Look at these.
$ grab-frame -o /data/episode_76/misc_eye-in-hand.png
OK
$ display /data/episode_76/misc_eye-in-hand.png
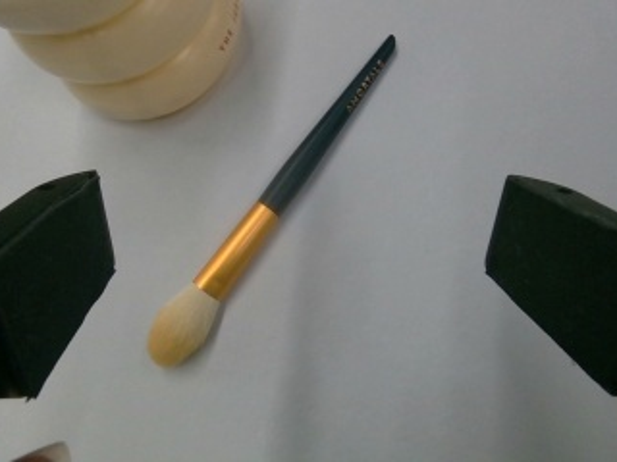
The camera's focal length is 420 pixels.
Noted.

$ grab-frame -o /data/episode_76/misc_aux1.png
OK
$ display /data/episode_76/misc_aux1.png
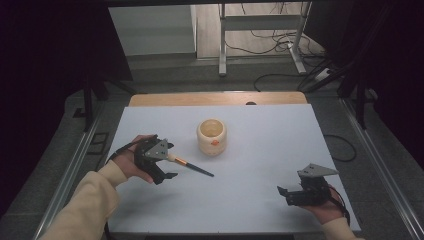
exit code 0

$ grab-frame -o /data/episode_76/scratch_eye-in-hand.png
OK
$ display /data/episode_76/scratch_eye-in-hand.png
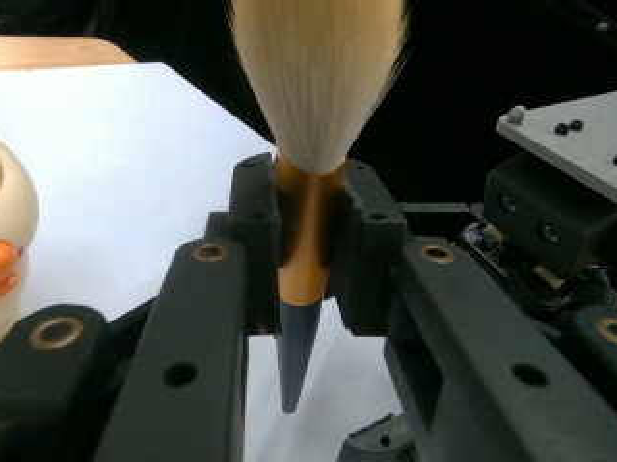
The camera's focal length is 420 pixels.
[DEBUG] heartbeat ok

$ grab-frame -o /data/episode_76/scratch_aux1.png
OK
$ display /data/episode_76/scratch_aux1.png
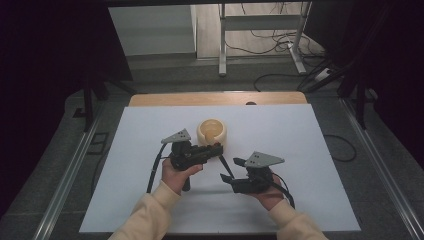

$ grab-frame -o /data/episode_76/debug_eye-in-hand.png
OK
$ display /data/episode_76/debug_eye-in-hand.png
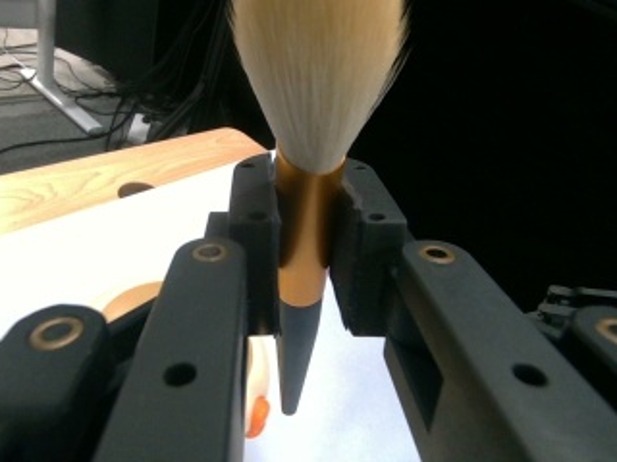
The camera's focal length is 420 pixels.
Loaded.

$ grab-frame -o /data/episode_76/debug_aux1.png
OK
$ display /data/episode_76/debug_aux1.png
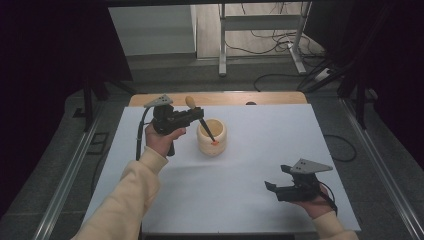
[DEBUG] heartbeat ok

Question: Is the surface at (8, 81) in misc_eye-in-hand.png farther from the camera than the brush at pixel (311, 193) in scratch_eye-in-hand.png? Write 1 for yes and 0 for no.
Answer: 1

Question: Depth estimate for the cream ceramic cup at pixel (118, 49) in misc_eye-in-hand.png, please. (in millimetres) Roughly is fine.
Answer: 166 mm.

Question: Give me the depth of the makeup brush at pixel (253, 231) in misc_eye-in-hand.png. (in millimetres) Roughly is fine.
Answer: 184 mm.

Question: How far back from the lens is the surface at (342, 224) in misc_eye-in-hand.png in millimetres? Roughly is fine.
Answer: 189 mm.

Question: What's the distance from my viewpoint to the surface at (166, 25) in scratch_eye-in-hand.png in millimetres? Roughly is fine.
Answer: 1330 mm.

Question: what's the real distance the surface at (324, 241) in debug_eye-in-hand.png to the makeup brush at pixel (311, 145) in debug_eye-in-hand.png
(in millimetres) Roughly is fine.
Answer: 27 mm.

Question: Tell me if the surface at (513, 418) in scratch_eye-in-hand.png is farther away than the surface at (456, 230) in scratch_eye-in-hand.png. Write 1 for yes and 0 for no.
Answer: 0

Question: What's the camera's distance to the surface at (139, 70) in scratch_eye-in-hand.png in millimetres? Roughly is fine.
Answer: 500 mm.

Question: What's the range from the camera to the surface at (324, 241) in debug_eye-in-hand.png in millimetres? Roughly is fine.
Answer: 108 mm.

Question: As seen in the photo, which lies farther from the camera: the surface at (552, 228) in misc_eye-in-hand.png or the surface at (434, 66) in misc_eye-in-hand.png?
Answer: The surface at (434, 66) in misc_eye-in-hand.png.

